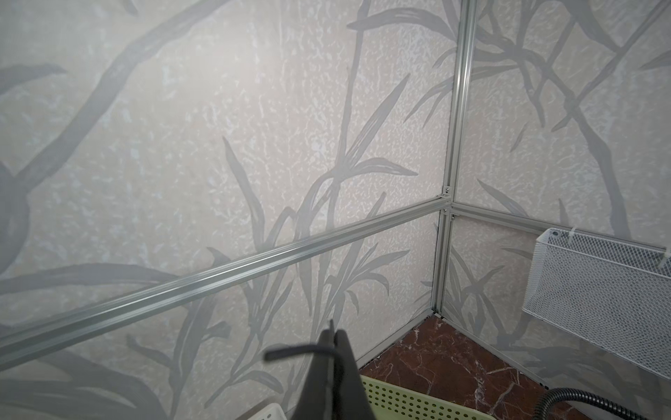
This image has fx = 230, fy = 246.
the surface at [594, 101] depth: 490 mm
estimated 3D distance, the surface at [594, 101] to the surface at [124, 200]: 871 mm
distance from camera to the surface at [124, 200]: 322 mm
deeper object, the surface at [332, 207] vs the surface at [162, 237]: The surface at [332, 207]
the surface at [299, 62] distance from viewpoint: 417 mm
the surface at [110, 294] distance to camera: 334 mm
